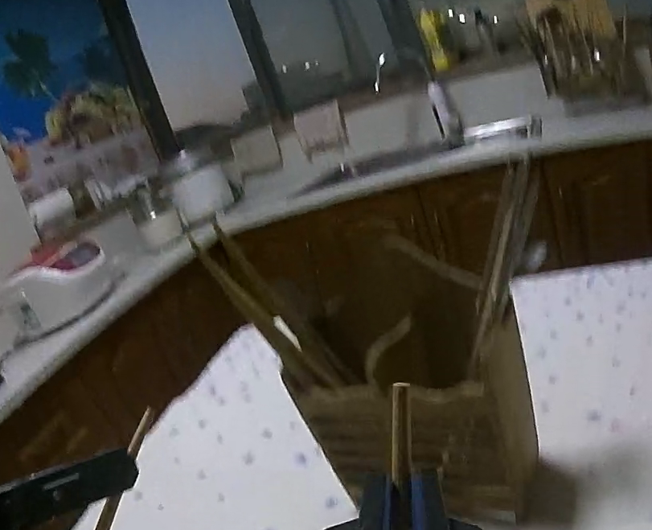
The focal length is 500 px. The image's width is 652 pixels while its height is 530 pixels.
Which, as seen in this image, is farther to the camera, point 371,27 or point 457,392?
point 371,27

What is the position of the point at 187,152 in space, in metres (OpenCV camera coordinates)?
(-0.573, -0.476, 1.965)

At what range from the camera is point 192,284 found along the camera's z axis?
1568mm

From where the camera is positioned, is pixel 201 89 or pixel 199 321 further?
pixel 201 89

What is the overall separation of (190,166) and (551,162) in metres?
1.35

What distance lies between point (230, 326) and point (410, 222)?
707 mm

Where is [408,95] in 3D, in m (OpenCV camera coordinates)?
(0.291, -0.655, 1.799)

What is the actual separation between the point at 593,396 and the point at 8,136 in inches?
84.87

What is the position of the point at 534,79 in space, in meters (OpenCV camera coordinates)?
(0.702, -0.689, 1.567)

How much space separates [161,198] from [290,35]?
3.018 ft

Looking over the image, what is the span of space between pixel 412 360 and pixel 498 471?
91mm

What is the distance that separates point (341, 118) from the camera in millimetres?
1923

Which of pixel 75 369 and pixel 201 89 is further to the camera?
pixel 201 89

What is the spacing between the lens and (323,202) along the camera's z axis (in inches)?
58.74

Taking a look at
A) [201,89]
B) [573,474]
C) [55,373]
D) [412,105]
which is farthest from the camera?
[201,89]

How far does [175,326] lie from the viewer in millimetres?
1466

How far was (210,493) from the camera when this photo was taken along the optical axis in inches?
17.45

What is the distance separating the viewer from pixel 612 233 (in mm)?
1177

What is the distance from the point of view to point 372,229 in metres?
1.47

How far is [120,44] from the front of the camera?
230.0 cm

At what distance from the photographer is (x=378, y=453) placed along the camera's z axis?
317mm

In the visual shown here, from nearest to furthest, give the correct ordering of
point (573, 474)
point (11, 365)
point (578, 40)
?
point (573, 474) < point (11, 365) < point (578, 40)

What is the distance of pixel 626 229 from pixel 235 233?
1.21 metres
